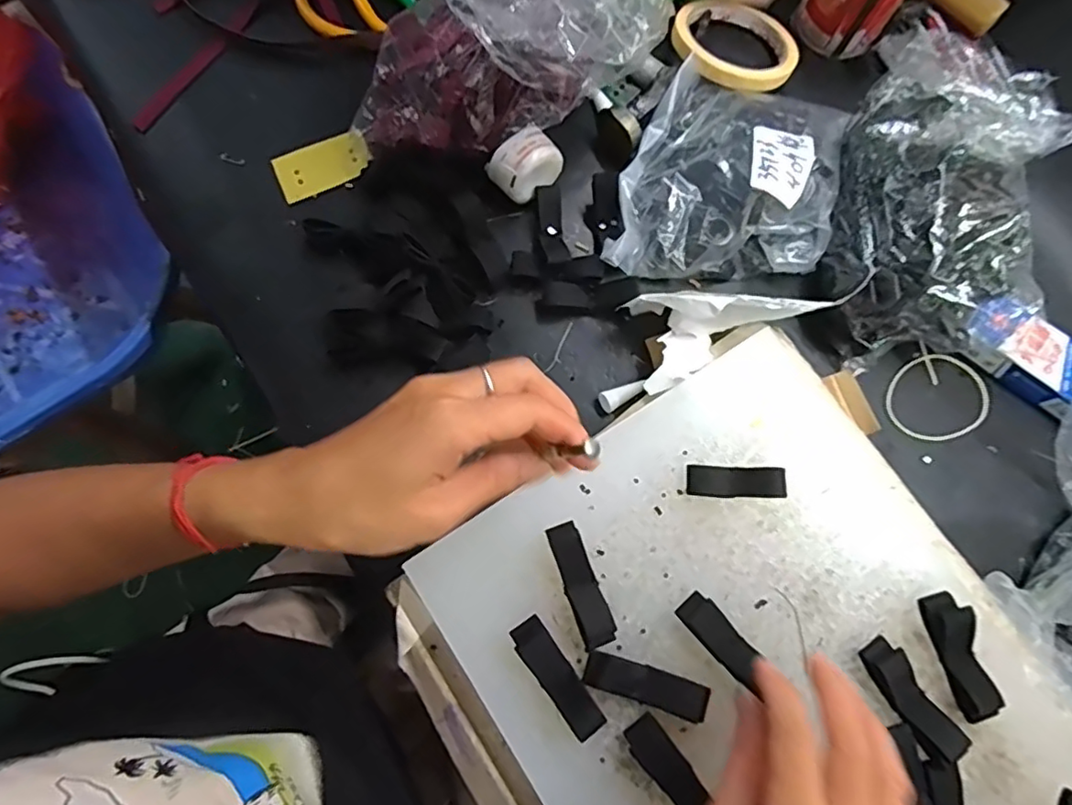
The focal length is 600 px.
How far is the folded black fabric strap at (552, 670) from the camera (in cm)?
31.4
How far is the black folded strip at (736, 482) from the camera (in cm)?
34.1
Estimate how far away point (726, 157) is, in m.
0.382
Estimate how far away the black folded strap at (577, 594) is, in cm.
32.5
